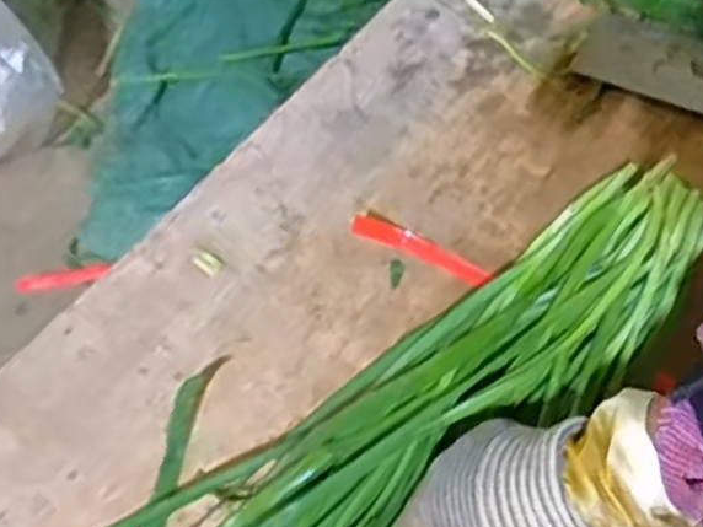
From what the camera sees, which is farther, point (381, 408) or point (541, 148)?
point (541, 148)

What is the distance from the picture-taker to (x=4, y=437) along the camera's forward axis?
56.4cm

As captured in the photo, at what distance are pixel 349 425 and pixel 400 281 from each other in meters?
0.115

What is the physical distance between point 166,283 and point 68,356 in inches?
2.70

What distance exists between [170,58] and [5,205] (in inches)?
8.96

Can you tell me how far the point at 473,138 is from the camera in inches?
23.96

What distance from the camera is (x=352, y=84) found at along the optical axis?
0.653 m

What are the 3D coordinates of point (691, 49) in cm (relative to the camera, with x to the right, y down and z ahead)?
(23.6, -15.1, 61.3)

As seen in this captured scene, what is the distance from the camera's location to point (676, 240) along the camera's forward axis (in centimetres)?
48.8

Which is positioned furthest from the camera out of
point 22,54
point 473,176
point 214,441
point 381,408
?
point 22,54

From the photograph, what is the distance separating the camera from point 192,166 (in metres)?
0.988

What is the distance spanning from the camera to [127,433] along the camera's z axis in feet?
1.807

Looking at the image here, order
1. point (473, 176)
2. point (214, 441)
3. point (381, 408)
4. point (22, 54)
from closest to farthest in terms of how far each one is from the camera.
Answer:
1. point (381, 408)
2. point (214, 441)
3. point (473, 176)
4. point (22, 54)

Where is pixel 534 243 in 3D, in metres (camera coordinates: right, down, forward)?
(0.109, -0.012, 0.537)

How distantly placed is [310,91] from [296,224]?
0.359 ft

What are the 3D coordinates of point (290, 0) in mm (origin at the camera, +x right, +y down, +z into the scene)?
(-57, -300, 1141)

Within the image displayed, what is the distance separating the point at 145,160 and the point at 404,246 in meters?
0.472

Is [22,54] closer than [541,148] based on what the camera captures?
No

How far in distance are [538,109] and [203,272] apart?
23.9 cm

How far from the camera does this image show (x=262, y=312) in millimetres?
572

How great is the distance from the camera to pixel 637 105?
59.3 cm

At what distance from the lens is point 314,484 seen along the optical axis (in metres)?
0.467

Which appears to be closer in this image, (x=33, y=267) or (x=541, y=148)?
(x=541, y=148)
